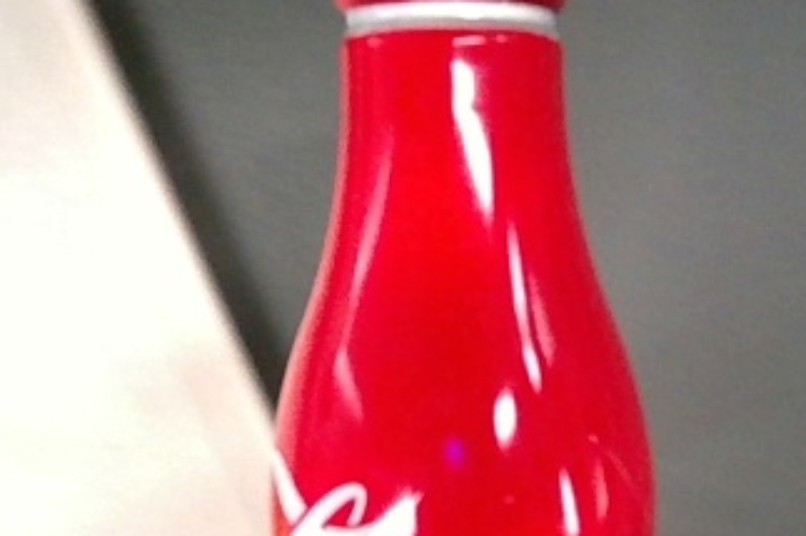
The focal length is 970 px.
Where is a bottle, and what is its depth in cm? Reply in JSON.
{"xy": [460, 432], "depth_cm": 10.3}
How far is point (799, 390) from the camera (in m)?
0.289
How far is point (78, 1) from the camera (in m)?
0.250
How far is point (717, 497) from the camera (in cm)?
29.7
